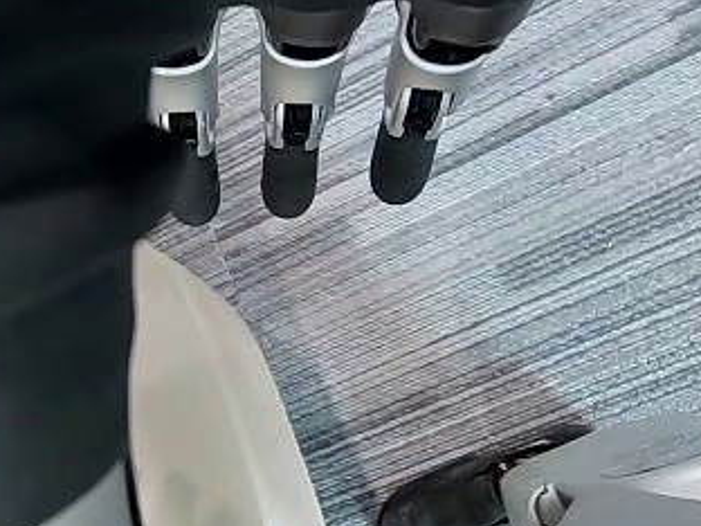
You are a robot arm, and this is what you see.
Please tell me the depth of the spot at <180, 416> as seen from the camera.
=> 376 millimeters
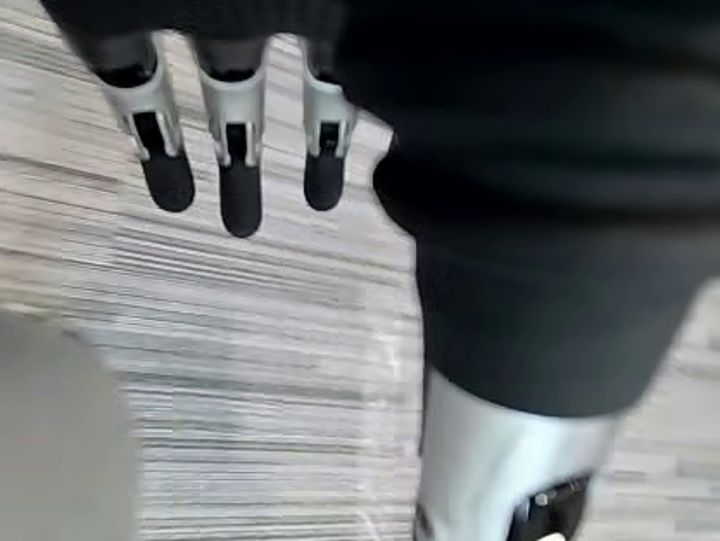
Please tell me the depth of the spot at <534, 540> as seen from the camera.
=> 79 millimeters
